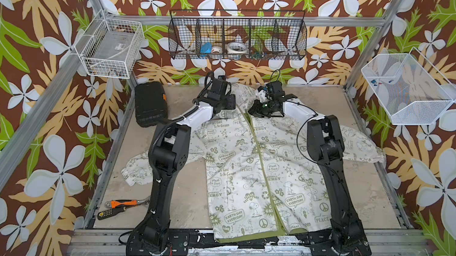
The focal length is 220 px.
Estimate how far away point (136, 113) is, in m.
1.031
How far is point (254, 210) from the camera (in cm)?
82.5
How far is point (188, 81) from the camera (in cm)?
125.9
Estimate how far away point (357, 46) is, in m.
1.082
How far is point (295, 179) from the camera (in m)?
0.896
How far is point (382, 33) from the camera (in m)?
0.991
